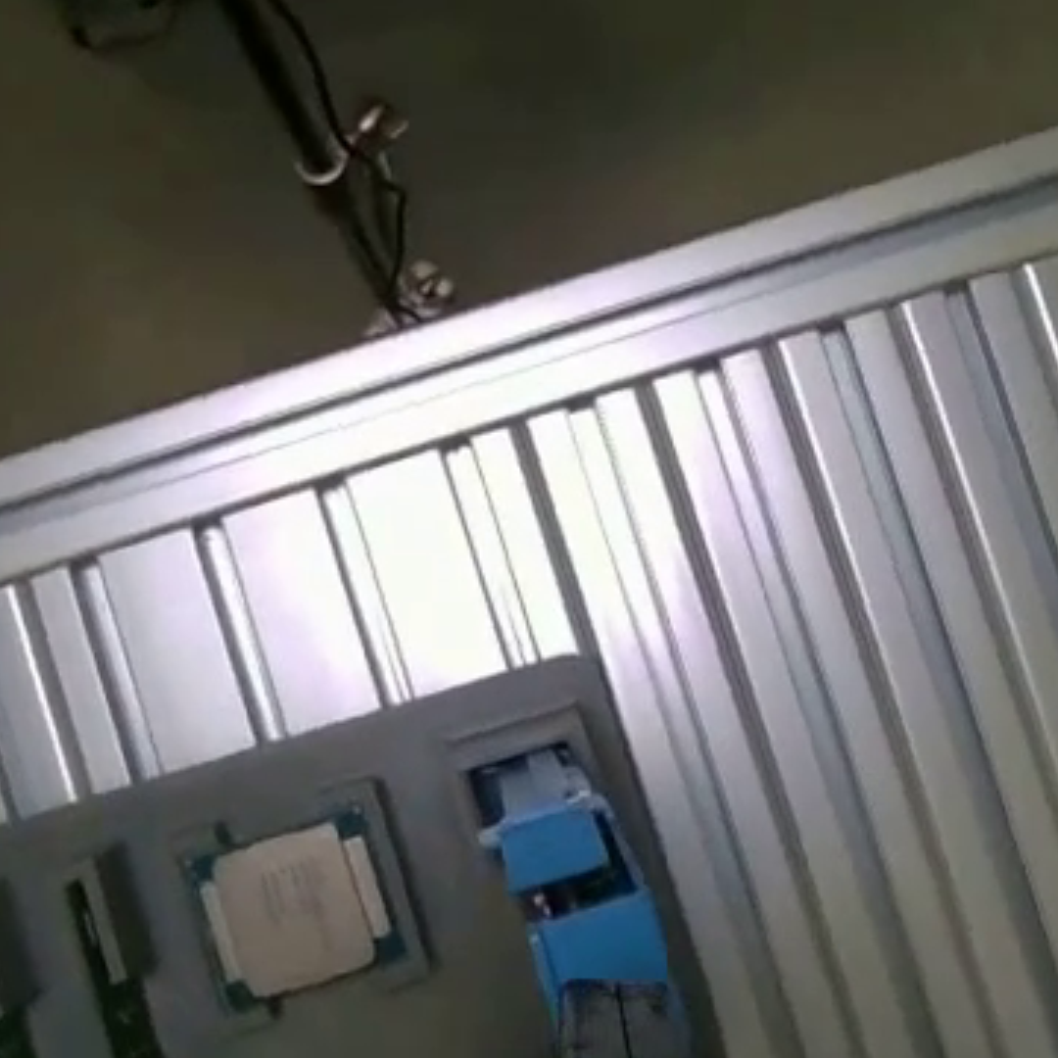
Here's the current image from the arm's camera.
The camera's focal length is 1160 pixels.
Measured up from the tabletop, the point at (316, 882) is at 2.2 centimetres.
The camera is 34.8 centimetres above the tabletop.
